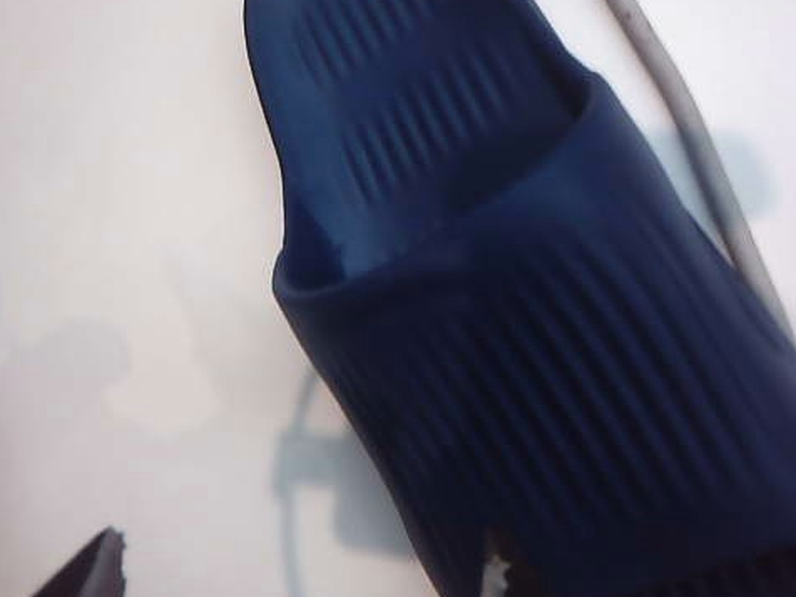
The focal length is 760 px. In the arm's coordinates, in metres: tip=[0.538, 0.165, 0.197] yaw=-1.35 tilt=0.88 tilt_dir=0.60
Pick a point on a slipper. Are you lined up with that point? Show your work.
Slipper: pixel (559, 377)
Spot straight below the gripper: (496, 494)
Error right in the picture ≈ 0.017 m
Error up in the picture ≈ 0.025 m
Picture right, in the arm's axes = (cos(yaw), sin(yaw)) = (cos(-1.35), sin(-1.35)) = (0.219, -0.976)
Picture up, in the arm's axes = (-sin(yaw), cos(yaw)) = (0.976, 0.219)
Move = error right * picture right + error up * picture up = 0.017 * (0.219, -0.976) + 0.025 * (0.976, 0.219) = (0.028, -0.011) m
Target = tip + move = (0.538, 0.165) + (0.028, -0.011) = (0.566, 0.154) m
Distance to move = sqrt(0.028^2 + (-0.011)^2) = 0.030 m
Lined up (within 0.02 m)? 0.030 >= 0.02, so no
